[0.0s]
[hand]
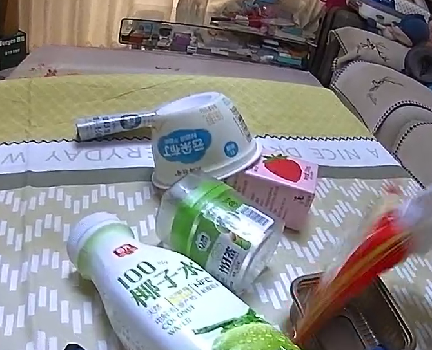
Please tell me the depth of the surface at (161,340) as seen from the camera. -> approximately 15.8 cm
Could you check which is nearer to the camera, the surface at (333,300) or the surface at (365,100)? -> the surface at (333,300)
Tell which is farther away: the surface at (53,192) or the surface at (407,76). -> the surface at (407,76)
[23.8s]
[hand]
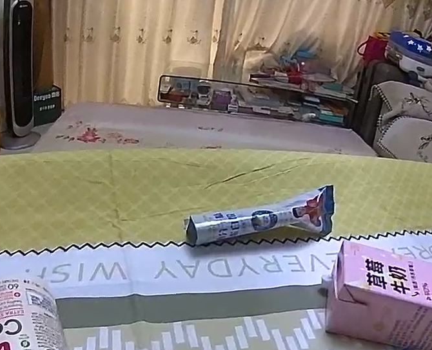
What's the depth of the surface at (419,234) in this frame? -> approximately 33.2 cm
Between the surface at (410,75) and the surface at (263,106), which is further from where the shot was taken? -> the surface at (263,106)
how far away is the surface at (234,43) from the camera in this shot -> approximately 275.3 cm
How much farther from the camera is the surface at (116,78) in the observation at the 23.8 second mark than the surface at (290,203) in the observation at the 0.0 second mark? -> 239.2 cm
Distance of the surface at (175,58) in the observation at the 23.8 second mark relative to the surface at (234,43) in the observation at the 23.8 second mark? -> approximately 43.1 cm
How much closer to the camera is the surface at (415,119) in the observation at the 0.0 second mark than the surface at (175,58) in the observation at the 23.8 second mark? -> 126.8 cm
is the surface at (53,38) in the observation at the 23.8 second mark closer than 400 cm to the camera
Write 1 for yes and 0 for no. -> 1
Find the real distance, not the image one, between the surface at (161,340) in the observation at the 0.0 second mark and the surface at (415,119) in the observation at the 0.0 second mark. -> approximately 159.8 cm
